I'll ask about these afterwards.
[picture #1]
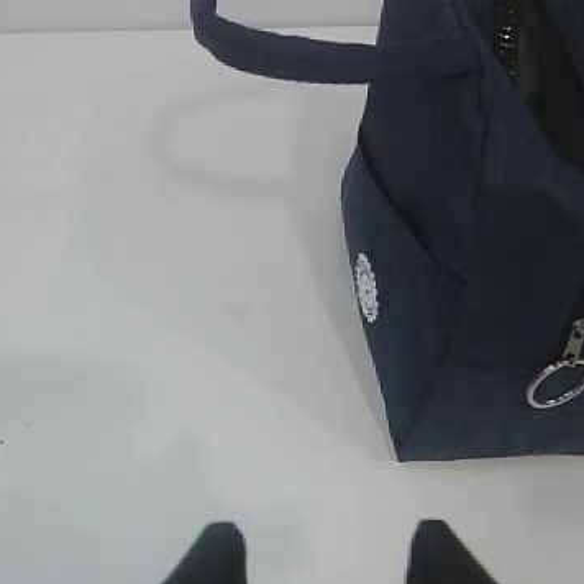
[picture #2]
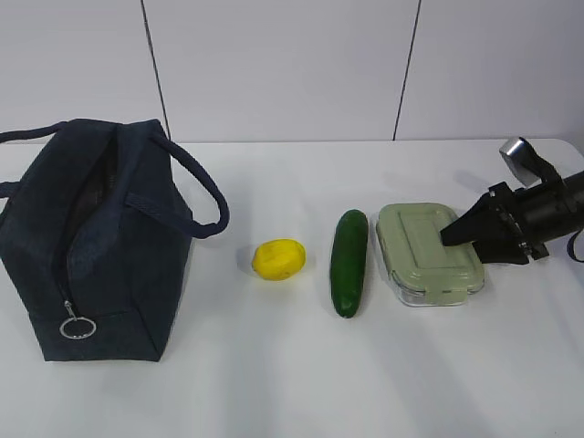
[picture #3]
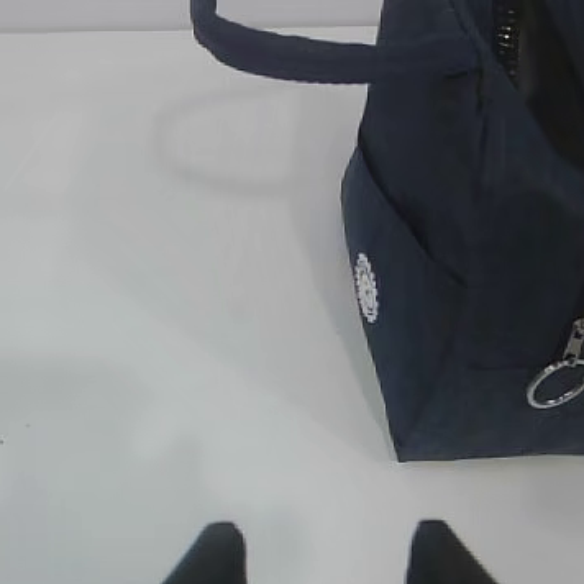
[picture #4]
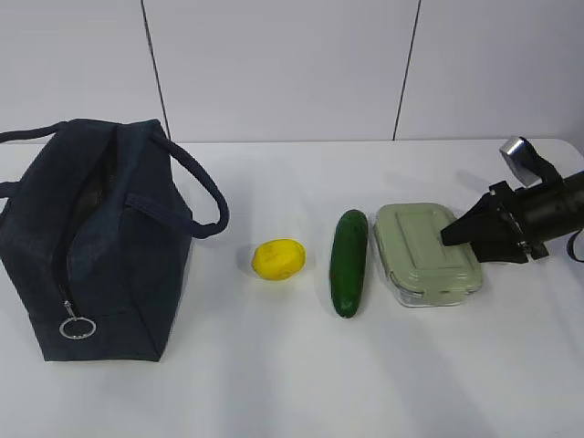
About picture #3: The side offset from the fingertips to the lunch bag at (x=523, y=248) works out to 79 millimetres to the right.
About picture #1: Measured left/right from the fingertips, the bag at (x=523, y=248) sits 79 millimetres to the right.
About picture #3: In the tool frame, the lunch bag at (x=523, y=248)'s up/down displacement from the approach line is 3 millimetres up.
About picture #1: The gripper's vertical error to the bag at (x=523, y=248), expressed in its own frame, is 3 millimetres up.
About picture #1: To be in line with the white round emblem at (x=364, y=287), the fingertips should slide 24 millimetres to the right.
